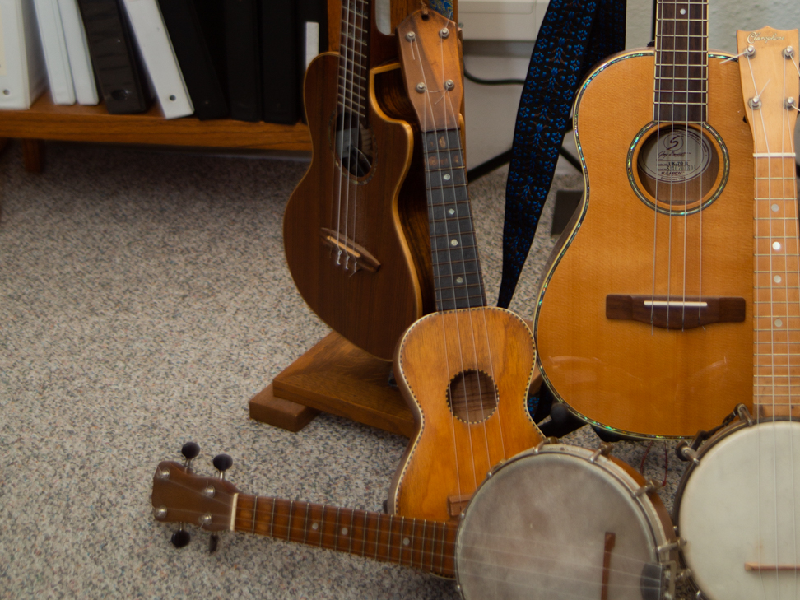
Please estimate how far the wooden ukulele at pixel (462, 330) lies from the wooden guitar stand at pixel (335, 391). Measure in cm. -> 24.1 cm.
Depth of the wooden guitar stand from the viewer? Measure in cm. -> 129.7 cm.
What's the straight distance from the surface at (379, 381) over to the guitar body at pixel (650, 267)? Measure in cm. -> 35.7 cm.
